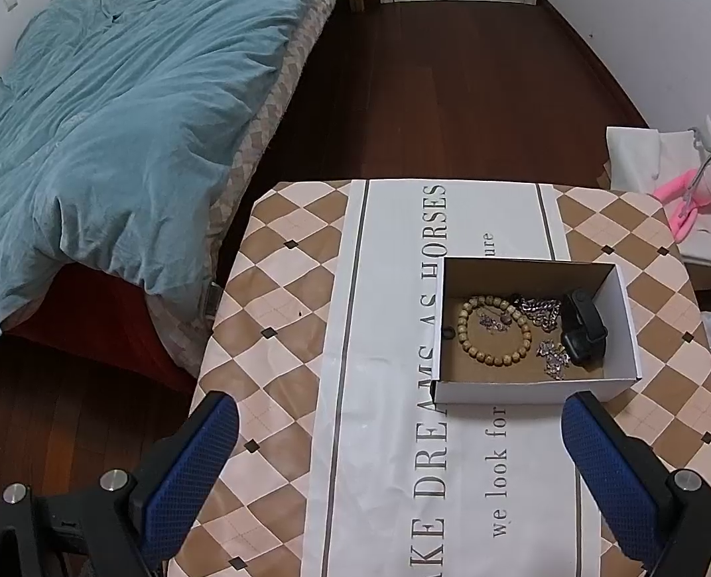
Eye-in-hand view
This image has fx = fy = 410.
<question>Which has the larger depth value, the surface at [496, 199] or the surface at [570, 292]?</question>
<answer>surface at [496, 199]</answer>
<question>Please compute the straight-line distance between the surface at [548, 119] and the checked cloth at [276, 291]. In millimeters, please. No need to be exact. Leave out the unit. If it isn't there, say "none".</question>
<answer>1233</answer>
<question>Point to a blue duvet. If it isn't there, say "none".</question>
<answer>[97, 126]</answer>
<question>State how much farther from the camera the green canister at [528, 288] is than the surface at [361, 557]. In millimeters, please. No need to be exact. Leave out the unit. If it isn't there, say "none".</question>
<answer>none</answer>
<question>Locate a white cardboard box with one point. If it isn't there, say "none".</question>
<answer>[528, 392]</answer>
